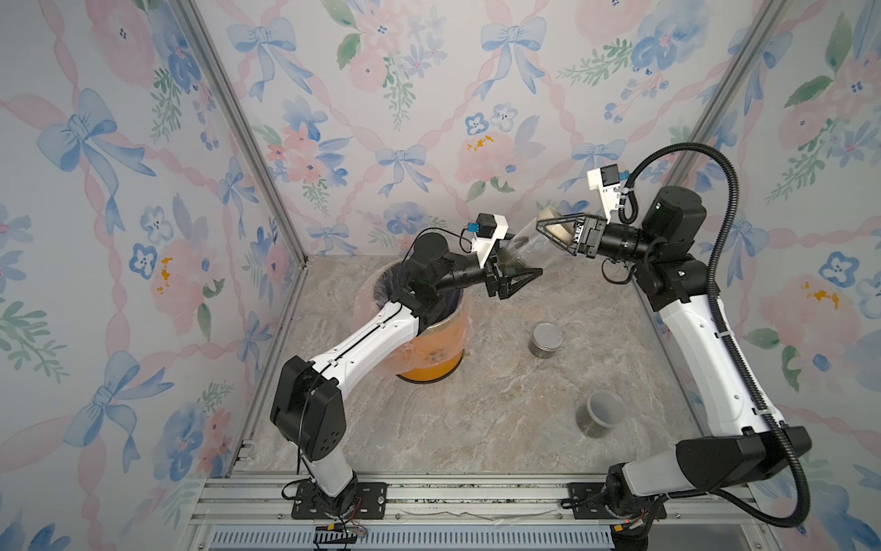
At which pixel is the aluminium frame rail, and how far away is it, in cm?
(413, 516), 74.4 cm
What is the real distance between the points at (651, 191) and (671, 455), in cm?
81.5
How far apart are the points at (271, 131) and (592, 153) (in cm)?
88.8
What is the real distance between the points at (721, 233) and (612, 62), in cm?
58.3
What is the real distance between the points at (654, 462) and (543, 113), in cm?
82.1
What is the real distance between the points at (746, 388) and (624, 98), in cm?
75.6
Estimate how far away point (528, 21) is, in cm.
74.5
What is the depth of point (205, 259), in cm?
76.9
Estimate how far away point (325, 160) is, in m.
0.98
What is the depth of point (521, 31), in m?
0.77
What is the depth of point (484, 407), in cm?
89.2
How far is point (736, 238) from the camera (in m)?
0.81
